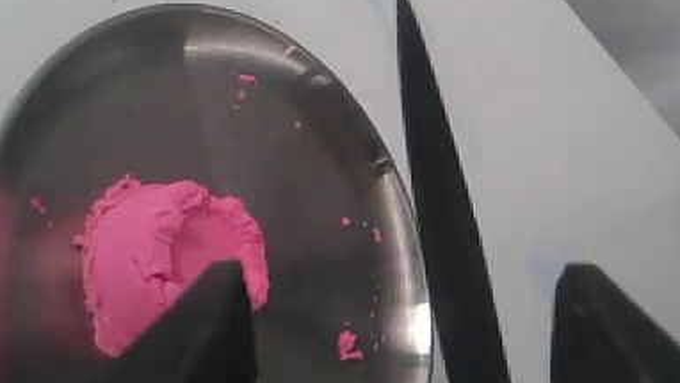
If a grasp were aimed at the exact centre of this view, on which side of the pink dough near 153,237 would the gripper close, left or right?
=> Right
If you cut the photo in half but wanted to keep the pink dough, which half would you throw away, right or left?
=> Right
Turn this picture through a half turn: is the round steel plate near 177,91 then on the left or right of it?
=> Right
